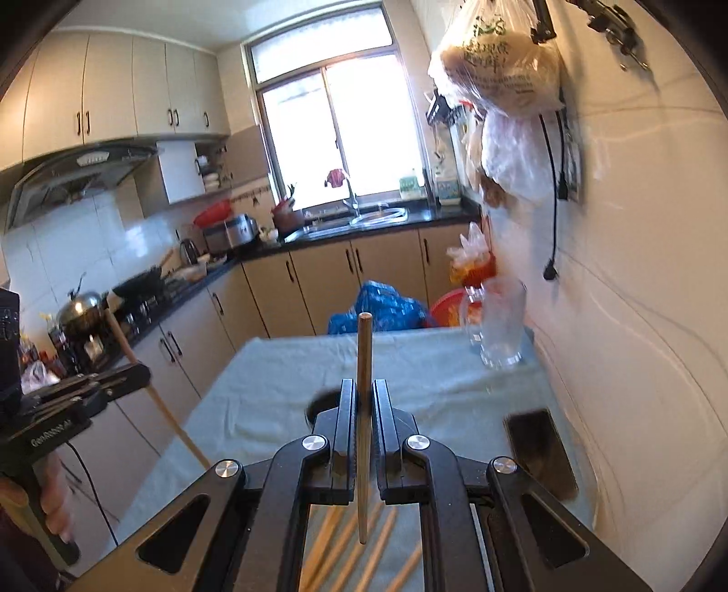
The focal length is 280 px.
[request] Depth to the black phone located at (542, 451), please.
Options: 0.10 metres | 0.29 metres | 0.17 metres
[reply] 0.29 metres
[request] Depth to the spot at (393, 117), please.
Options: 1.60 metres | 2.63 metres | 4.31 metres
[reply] 1.60 metres
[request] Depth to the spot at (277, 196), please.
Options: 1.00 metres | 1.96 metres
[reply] 1.96 metres
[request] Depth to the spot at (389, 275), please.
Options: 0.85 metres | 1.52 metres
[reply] 1.52 metres
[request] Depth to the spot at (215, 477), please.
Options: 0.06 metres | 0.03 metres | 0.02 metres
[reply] 0.06 metres
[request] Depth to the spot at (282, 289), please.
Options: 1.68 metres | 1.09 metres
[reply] 1.68 metres
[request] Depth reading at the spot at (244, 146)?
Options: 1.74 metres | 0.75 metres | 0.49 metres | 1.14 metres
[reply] 1.74 metres
